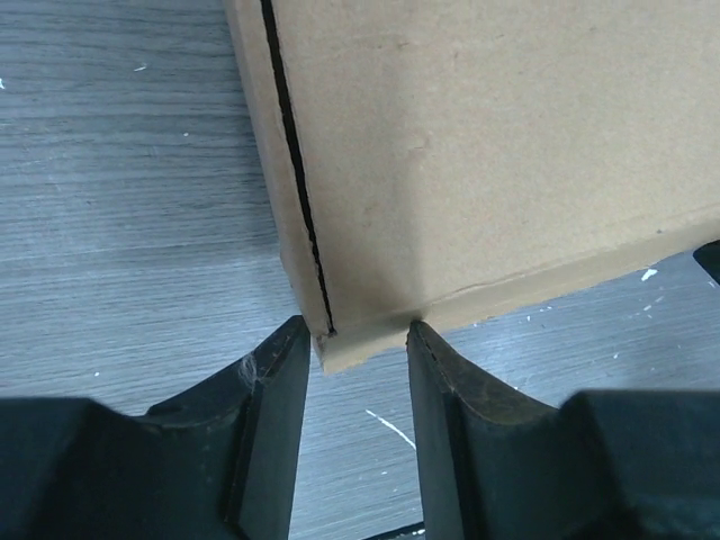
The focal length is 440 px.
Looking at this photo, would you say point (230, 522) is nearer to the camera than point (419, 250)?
yes
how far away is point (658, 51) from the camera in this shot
approx. 145 millimeters
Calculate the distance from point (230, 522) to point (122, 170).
approx. 117 millimeters
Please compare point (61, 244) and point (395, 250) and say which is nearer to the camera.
point (395, 250)
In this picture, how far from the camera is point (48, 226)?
approx. 142 millimeters
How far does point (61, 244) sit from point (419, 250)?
approx. 119 millimeters
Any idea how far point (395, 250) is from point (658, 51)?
approx. 114 millimeters
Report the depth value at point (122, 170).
approx. 142 millimeters
